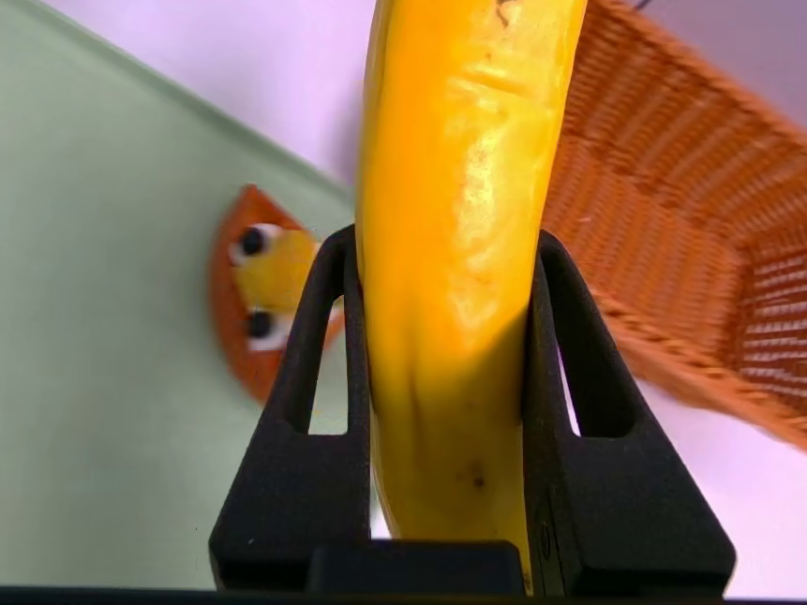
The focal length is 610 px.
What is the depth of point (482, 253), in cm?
9.5
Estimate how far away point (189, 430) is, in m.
0.287
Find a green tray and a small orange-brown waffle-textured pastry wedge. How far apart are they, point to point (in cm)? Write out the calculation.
Green tray: at (16, 409), depth ≈ 26.6 cm
Small orange-brown waffle-textured pastry wedge: at (261, 255), depth ≈ 27.3 cm
Difference across the image ≈ 12.7 cm
Depth difference = 27.3 - 26.6 = 0.7 cm
Distance = sqrt(difference across the image^2 + depth difference^2) = sqrt(12.7^2 + 0.7^2) = 12.7 cm
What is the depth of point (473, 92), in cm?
9.0
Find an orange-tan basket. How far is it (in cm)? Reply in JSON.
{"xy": [716, 222], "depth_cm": 42.2}
